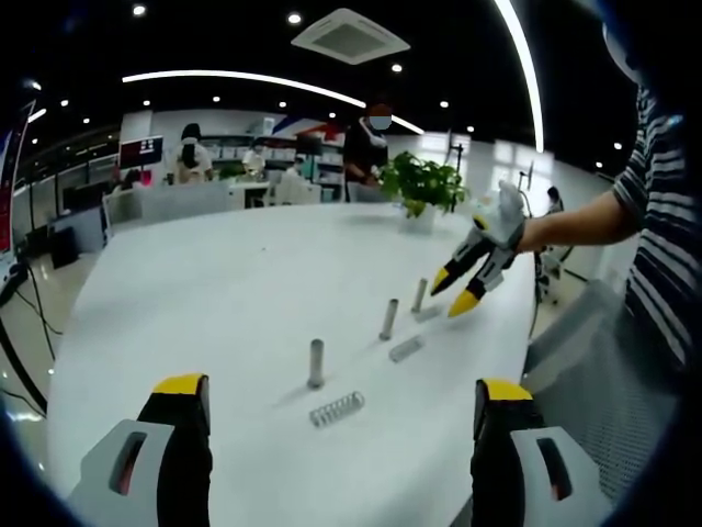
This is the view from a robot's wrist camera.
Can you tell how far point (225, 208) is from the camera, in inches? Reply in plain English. From where the picture was taken, point (225, 208) is about 42 inches away.
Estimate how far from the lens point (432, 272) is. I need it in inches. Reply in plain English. The depth of point (432, 272) is 21 inches.
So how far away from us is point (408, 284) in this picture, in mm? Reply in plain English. From the lens, point (408, 284) is about 459 millimeters away.
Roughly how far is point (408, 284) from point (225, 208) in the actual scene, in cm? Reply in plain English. A straight line from point (408, 284) to point (225, 208) would be 103 centimeters long.
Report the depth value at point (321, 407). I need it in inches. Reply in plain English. In camera coordinates, point (321, 407) has a depth of 7 inches.
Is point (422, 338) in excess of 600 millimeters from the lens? no
